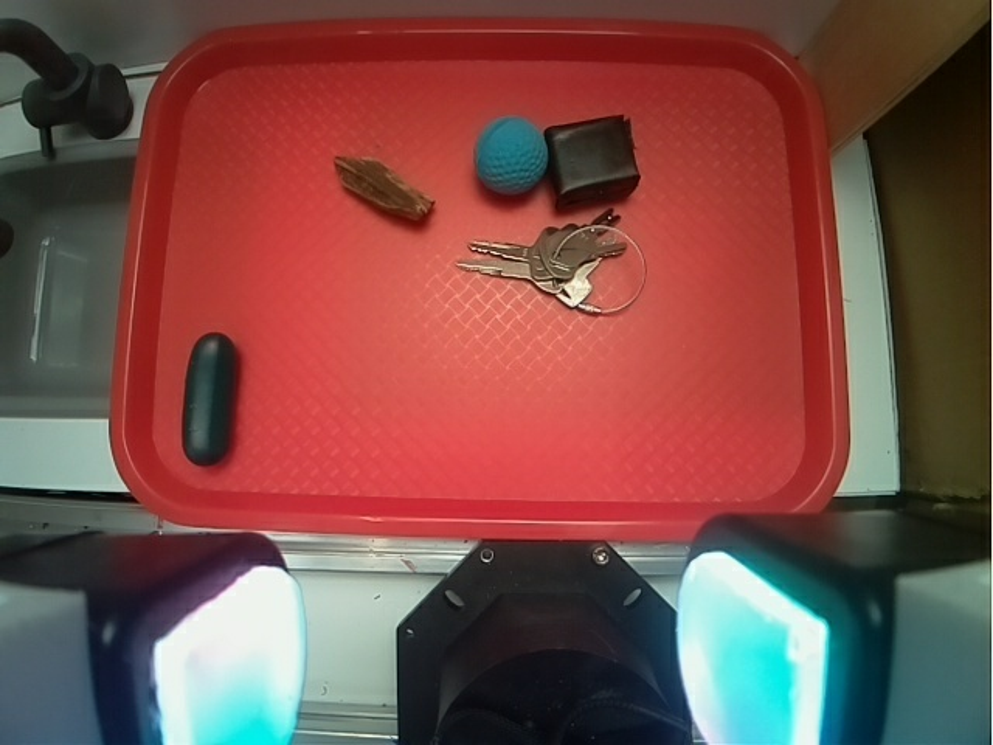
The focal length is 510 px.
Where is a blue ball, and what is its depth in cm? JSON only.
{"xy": [512, 159], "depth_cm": 26.9}
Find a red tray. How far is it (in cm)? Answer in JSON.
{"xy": [467, 450], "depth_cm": 28.4}
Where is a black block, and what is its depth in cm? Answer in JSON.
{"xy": [593, 162], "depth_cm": 27.9}
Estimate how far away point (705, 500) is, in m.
0.280
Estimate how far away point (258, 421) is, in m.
0.288
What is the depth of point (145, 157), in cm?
29.3
